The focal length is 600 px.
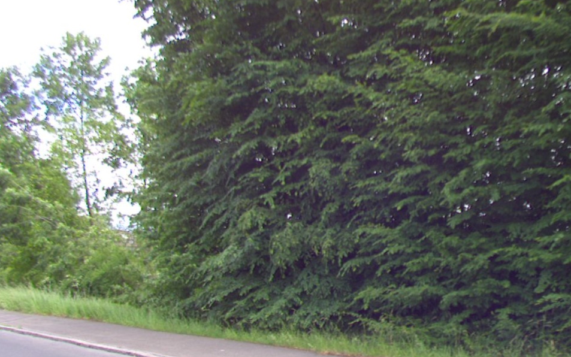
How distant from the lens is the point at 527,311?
29.7 ft

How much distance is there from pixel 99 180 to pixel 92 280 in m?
7.63

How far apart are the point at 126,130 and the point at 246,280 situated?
18.2 metres

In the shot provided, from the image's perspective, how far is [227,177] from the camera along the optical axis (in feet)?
48.8

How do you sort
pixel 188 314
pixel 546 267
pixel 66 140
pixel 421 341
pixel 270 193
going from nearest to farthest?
pixel 546 267 < pixel 421 341 < pixel 270 193 < pixel 188 314 < pixel 66 140

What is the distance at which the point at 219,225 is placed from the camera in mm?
13722

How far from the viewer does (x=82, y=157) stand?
88.8ft

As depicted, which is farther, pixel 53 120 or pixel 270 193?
pixel 53 120

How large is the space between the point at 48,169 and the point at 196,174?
13.8 meters

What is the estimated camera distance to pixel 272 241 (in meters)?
13.8

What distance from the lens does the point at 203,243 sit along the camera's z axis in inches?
577

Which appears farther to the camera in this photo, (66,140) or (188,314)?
(66,140)

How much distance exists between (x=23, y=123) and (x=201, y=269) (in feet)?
59.8

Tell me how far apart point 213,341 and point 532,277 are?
632cm

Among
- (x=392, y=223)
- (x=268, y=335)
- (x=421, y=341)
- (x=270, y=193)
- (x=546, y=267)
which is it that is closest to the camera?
(x=546, y=267)

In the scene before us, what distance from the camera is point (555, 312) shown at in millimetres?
9252

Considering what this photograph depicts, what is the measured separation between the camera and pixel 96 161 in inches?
1132

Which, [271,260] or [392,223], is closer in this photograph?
[392,223]

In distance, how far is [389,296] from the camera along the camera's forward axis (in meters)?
9.77

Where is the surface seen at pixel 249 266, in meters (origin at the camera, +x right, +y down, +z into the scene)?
(-0.77, 1.89, 13.32)

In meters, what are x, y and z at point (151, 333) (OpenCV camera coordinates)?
(-2.88, 3.31, 13.27)

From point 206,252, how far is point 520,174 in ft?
25.9

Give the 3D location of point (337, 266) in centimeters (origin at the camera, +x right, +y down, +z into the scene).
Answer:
(110, 179, 1240)
